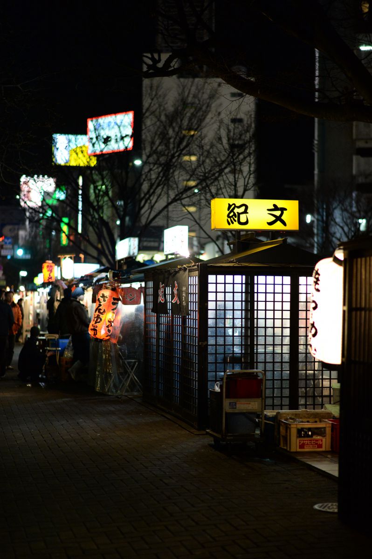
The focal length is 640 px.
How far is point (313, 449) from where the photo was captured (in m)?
9.39

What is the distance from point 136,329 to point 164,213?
47.8 m

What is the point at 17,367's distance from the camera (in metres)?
20.6

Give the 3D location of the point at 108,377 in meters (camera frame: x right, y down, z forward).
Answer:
(-1.91, 2.40, 15.66)

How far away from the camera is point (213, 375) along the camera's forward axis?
1147 centimetres

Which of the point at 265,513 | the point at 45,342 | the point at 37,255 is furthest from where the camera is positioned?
the point at 37,255

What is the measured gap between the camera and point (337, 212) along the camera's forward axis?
4509 cm

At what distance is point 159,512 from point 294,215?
707 centimetres

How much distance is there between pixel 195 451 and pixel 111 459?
134 centimetres

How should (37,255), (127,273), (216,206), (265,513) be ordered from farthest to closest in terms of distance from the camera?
(37,255), (127,273), (216,206), (265,513)

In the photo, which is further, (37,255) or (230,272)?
(37,255)

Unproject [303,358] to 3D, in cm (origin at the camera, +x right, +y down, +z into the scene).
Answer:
(212, 143, 1151)

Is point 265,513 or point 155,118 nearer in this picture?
point 265,513

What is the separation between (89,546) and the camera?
5551 mm

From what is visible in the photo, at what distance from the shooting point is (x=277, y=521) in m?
6.28

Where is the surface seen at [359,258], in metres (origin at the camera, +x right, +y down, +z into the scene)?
(1.70, -0.21, 6.27)

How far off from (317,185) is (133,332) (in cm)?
3518

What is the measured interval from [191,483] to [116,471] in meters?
1.14

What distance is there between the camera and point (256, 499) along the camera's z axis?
710 cm

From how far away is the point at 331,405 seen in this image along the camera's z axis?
9.87 meters

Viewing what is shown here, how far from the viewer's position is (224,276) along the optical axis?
37.7ft

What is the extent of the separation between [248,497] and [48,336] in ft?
41.7

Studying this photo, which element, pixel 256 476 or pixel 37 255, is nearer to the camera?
pixel 256 476
